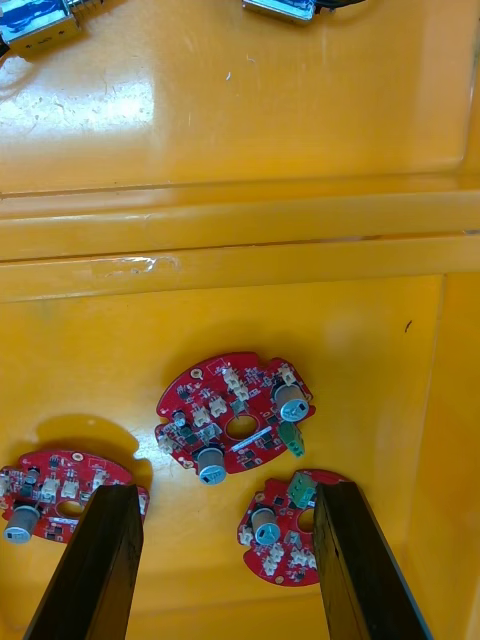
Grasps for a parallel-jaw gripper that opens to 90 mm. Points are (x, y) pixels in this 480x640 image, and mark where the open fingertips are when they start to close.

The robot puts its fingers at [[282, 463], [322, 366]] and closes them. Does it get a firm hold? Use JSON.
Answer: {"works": true}

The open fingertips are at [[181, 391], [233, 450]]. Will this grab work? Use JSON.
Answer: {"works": false, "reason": "too_narrow"}

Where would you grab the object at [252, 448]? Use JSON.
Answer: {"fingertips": [[239, 331], [309, 445]]}

